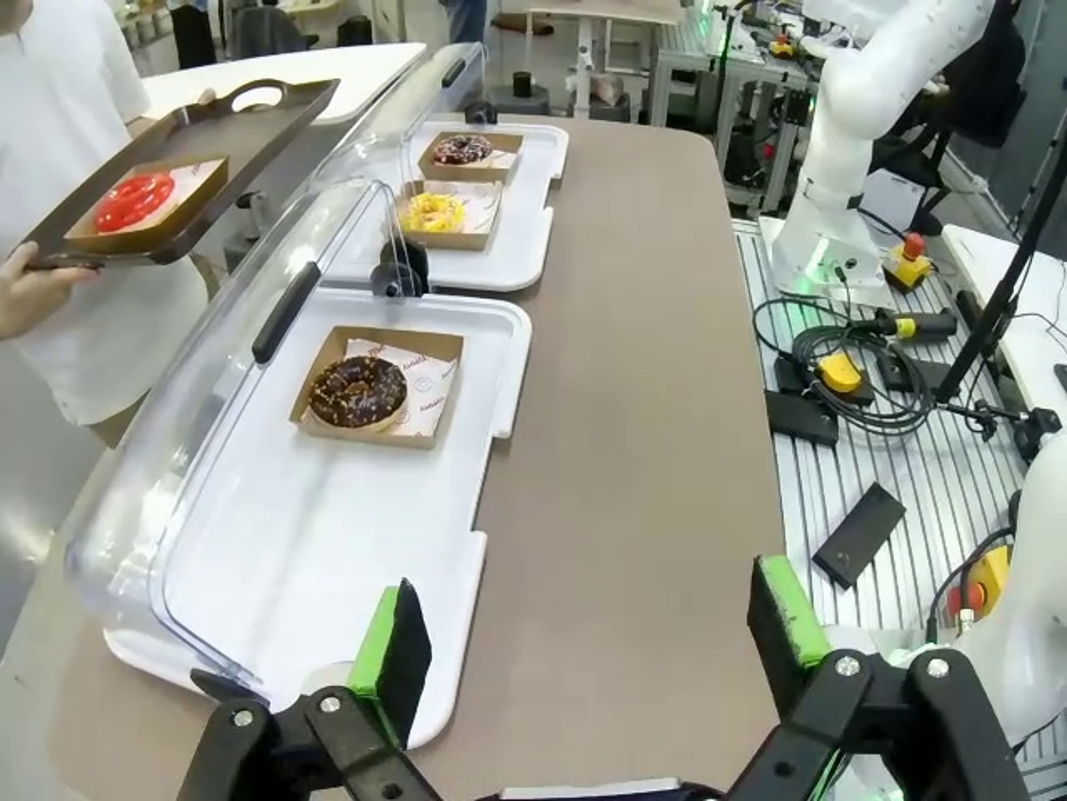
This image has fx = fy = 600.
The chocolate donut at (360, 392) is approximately 9.1 centimeters in width.
